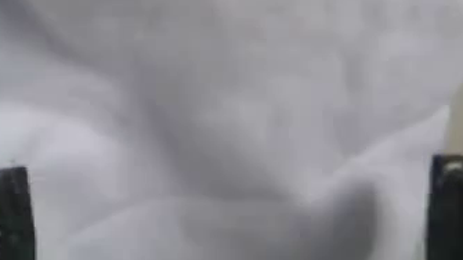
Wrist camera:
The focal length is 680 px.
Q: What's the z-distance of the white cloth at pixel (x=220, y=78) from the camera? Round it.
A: 14 centimeters or so.
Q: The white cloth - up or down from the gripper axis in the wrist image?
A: Up, in the image.
